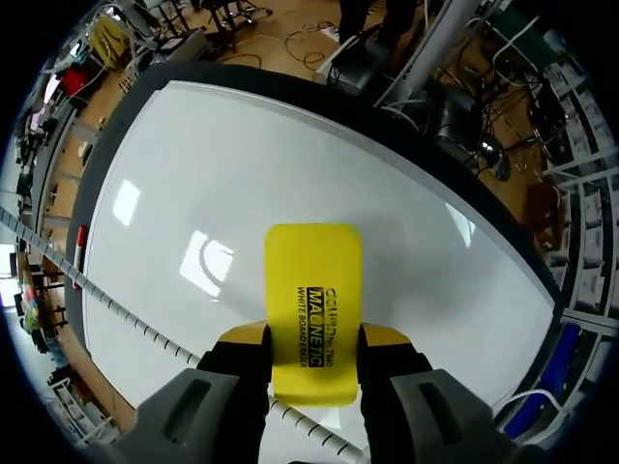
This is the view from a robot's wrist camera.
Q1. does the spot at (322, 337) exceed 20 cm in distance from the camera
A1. No

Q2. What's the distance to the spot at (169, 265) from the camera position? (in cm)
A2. 17.8 cm

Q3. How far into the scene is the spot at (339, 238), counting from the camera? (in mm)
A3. 94 mm

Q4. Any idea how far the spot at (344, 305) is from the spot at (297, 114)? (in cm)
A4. 18.6 cm

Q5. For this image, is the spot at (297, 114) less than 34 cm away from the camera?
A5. Yes

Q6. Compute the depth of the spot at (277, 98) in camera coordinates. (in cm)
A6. 18.5 cm

